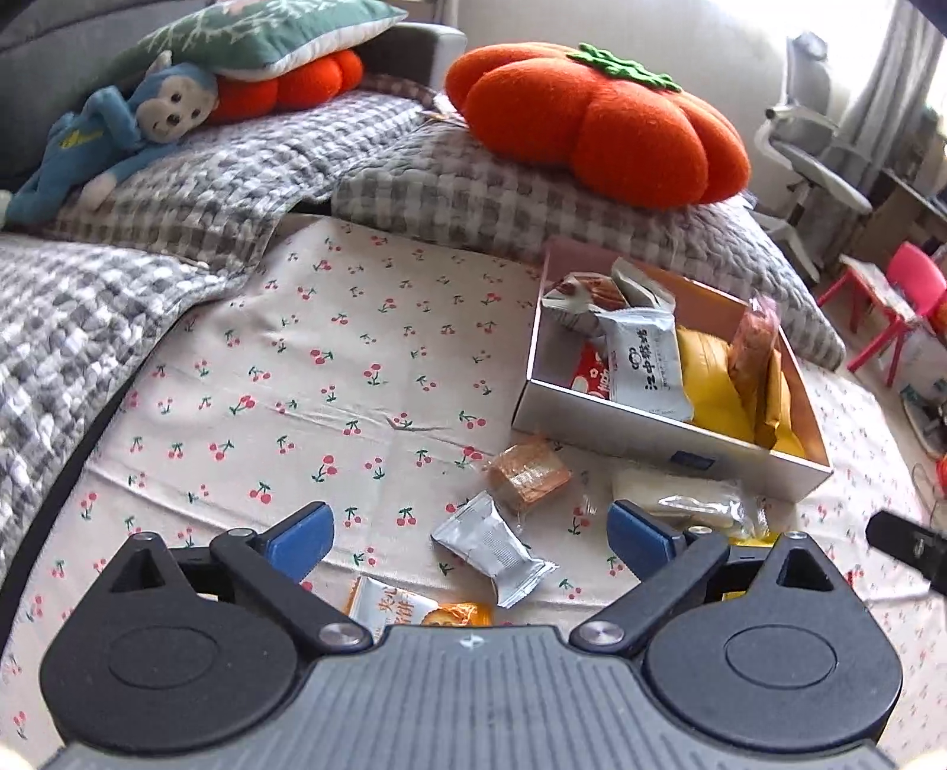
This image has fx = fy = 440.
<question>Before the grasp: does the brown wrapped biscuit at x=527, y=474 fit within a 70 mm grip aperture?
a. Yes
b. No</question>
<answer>a.</answer>
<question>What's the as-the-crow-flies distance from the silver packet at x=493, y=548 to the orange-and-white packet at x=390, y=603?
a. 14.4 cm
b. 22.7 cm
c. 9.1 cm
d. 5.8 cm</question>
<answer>d.</answer>
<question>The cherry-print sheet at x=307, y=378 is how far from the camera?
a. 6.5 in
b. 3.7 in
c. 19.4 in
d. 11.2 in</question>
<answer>d.</answer>
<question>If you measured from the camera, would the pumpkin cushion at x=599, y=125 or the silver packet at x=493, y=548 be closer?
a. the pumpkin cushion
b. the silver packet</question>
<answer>b.</answer>
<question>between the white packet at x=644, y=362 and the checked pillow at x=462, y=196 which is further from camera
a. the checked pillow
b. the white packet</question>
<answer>a.</answer>
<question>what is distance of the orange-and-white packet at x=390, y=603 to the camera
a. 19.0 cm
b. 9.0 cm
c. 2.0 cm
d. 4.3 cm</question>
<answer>a.</answer>
